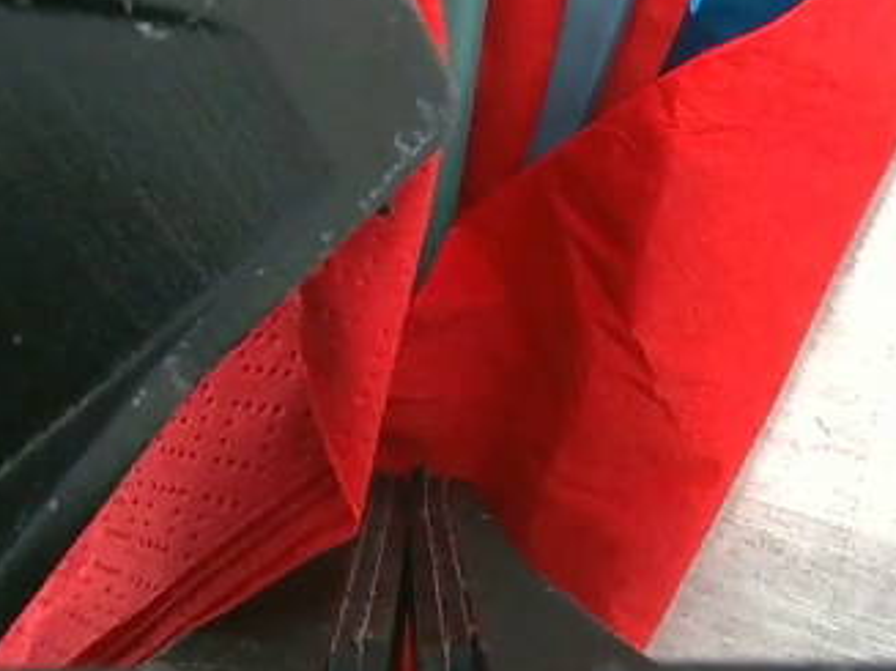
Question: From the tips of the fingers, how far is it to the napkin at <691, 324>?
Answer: 46 millimetres

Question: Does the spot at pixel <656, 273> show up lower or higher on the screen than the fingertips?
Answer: higher

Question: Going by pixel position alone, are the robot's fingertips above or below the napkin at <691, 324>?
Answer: below

